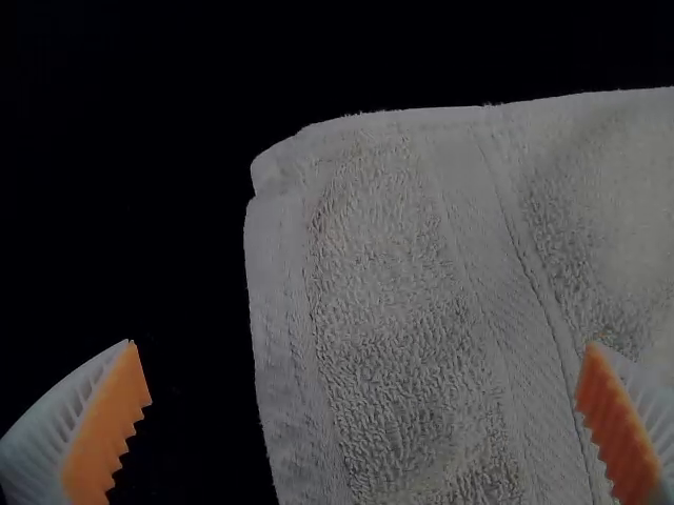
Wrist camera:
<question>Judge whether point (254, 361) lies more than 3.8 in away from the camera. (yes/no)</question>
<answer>yes</answer>
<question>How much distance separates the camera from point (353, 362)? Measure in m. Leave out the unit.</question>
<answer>0.155</answer>
